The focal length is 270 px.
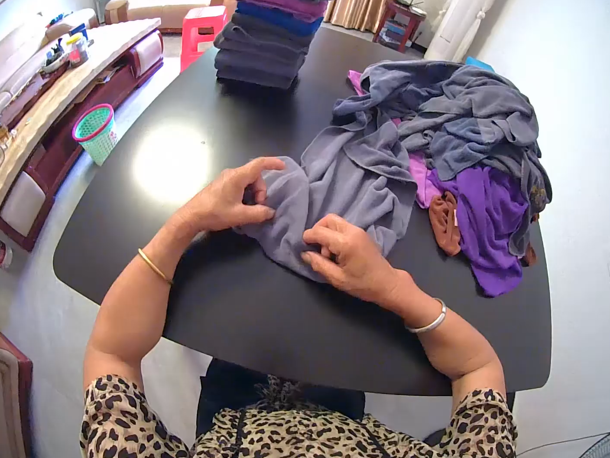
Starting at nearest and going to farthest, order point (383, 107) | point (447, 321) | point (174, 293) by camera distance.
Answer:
point (447, 321) → point (174, 293) → point (383, 107)

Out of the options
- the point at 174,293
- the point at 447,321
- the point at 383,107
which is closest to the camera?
the point at 447,321

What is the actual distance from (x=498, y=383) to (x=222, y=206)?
41.4 centimetres

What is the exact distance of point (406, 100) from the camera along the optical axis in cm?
50.6

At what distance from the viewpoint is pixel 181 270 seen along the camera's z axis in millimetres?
339

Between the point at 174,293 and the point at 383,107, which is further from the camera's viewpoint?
the point at 383,107

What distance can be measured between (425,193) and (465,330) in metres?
0.263

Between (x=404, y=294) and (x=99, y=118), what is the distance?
5.327 ft

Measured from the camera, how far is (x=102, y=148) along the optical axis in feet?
3.399

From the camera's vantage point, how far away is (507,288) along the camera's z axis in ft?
1.268

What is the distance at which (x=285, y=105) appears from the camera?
67.5 cm

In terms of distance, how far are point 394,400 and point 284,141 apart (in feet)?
3.352

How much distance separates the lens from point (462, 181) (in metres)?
0.408

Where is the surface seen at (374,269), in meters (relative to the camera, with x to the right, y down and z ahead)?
(0.078, 0.045, 0.289)

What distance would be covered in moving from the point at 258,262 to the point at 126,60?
5.827 ft

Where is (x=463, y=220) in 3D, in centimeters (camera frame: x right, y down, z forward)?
(27.7, -1.6, 40.5)

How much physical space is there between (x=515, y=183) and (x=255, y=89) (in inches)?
25.22

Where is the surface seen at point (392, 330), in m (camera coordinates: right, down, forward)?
(0.117, 0.138, 0.328)

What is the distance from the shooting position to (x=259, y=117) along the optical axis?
2.252 feet

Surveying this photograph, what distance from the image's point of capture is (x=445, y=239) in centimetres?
40.6

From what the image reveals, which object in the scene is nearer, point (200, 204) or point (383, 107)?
point (200, 204)

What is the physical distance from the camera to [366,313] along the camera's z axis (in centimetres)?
34.0
